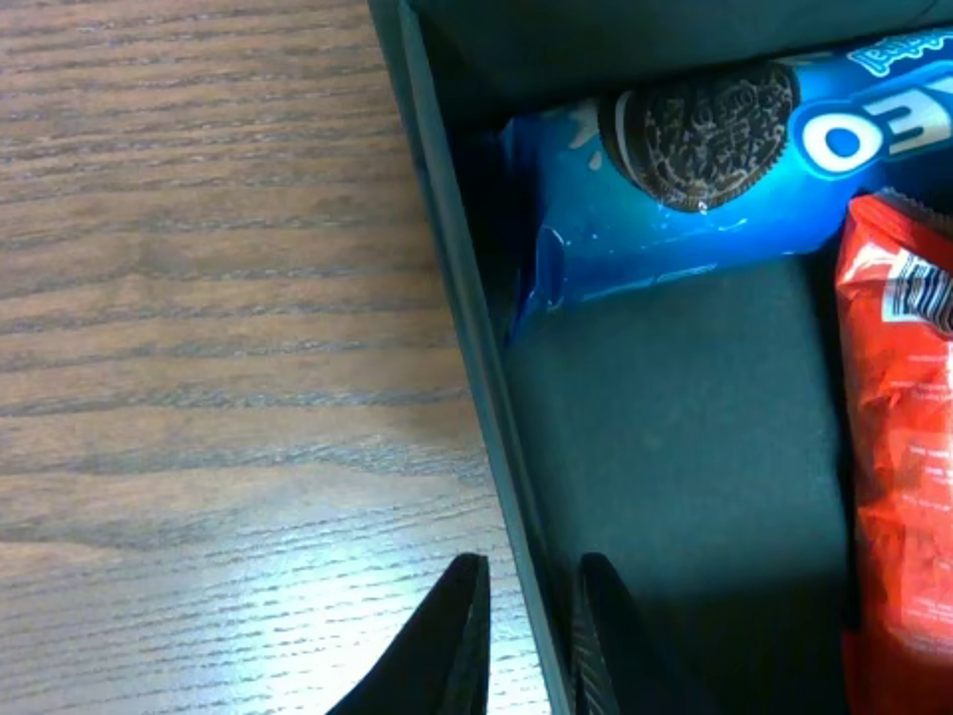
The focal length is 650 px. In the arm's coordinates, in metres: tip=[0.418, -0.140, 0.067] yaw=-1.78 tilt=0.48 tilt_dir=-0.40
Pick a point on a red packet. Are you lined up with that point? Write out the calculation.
Red packet: at (908, 457)
Spot straight below the gripper: (492, 490)
Error right in the image ~ 0.084 m
Error up in the image ~ 0.014 m
Image right, in the arm's axes = (cos(yaw), sin(yaw)) = (cos(-1.78), sin(-1.78)) = (-0.208, -0.978)
Image up, in the arm's axes = (-sin(yaw), cos(yaw)) = (0.978, -0.208)
Move = error right * image right + error up * image up = 0.084 * (-0.208, -0.978) + 0.014 * (0.978, -0.208) = (-0.004, -0.085) m
Target = tip + move = (0.418, -0.140) + (-0.004, -0.085) = (0.414, -0.225) m
Length of the move = sqrt((-0.004)**2 + (-0.085)**2) = 0.085 m
Lined up (within 0.02 m)? 0.085 >= 0.02, so no
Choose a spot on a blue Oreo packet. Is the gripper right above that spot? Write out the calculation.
Blue Oreo packet: at (781, 138)
Spot straight below the gripper: (492, 490)
Error right in the image ~ 0.054 m
Error up in the image ~ 0.079 m
Image right, in the arm's axes = (cos(yaw), sin(yaw)) = (cos(-1.78), sin(-1.78)) = (-0.208, -0.978)
Image up, in the arm's axes = (-sin(yaw), cos(yaw)) = (0.978, -0.208)
Move = error right * image right + error up * image up = 0.054 * (-0.208, -0.978) + 0.079 * (0.978, -0.208) = (0.066, -0.069) m
Target = tip + move = (0.418, -0.140) + (0.066, -0.069) = (0.484, -0.209) m
Length of the move = sqrt(0.066**2 + (-0.069)**2) = 0.095 m
Lined up (within 0.02 m)? 0.095 >= 0.02, so no
